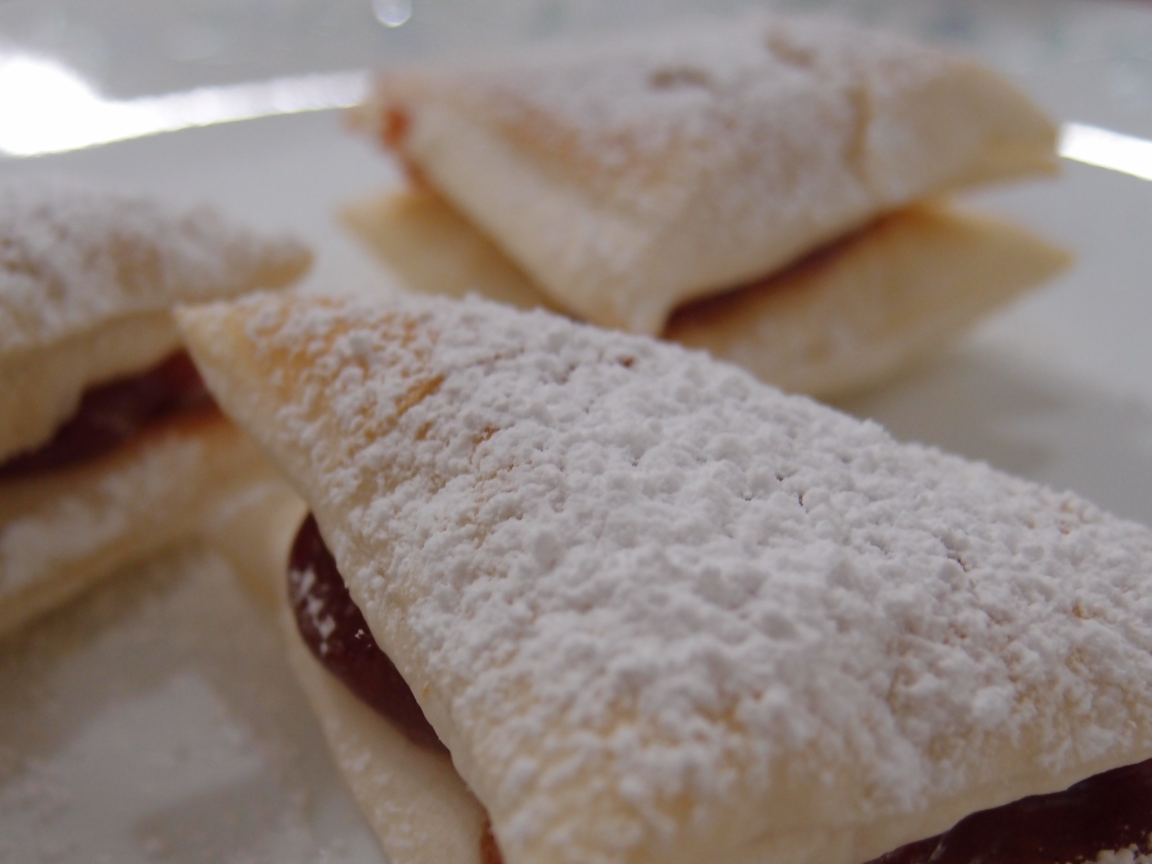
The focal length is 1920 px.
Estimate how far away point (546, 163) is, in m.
0.150
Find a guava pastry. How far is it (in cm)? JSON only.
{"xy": [717, 190], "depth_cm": 14.5}
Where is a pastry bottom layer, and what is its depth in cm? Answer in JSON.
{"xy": [786, 309], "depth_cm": 15.4}
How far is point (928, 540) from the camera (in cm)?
10.5
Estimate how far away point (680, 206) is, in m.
0.143
